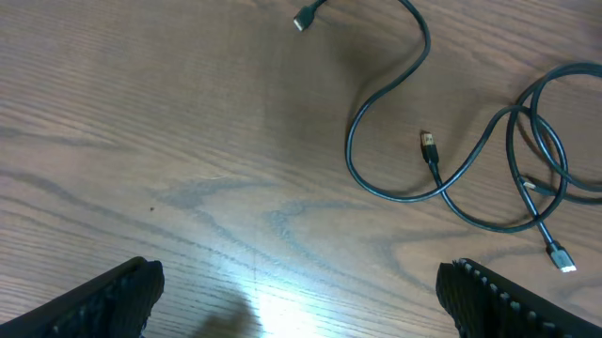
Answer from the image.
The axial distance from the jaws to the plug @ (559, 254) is 17.2 cm.
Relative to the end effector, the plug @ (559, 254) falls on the right.
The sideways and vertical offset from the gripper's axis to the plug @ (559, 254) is 26.6 cm to the right and 14.5 cm down.
